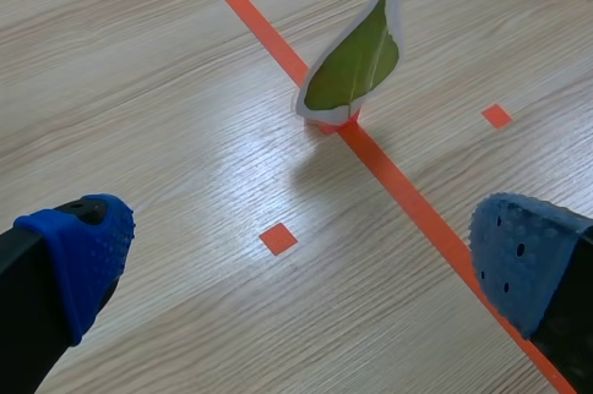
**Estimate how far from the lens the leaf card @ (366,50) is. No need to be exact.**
approximately 0.32 m

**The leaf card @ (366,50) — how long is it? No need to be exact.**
approximately 0.09 m

